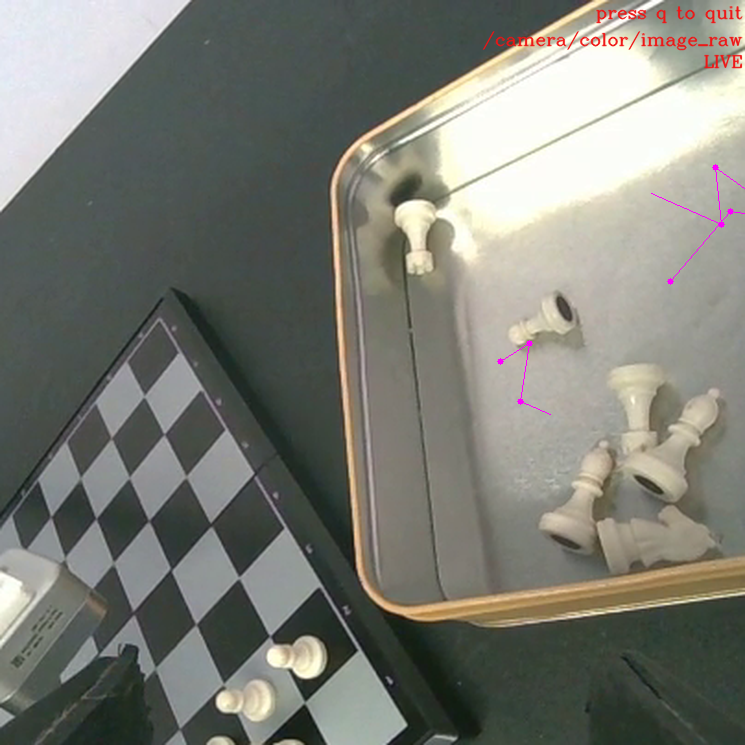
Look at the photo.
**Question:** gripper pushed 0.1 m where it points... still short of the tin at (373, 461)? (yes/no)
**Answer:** Yes

